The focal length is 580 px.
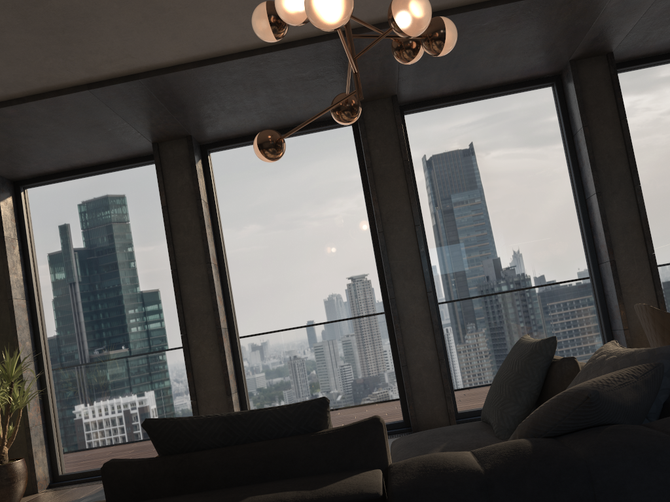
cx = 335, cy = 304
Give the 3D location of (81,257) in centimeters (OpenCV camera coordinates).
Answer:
(-248, -45, 566)

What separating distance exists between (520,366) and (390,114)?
3336 mm

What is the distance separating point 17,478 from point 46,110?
9.66 feet

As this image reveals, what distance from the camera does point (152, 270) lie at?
18.4 feet

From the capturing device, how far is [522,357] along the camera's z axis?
2584 millimetres

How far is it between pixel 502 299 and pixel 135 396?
358 centimetres

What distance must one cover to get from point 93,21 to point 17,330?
310 cm

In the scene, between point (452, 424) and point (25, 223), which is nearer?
point (452, 424)

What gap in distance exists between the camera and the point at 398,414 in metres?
5.33

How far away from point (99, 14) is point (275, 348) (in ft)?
10.1

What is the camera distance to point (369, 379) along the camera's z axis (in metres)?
5.37

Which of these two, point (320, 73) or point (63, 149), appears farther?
point (63, 149)

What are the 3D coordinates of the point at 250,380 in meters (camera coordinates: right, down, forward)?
(-0.80, 0.73, 5.46)

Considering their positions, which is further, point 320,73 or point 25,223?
point 25,223

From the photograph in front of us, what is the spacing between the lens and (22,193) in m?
5.73

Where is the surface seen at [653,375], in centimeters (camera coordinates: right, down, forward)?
(91, 20, 165)

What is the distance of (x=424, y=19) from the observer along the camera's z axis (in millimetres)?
2462

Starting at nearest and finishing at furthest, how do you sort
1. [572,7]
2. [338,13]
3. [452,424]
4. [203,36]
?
1. [338,13]
2. [203,36]
3. [572,7]
4. [452,424]

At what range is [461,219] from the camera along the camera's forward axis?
5.38 meters

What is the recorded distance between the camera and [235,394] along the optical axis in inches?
209

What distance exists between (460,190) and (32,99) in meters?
3.61

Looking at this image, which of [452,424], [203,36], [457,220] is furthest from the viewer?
[457,220]

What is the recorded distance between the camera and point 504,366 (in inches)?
108
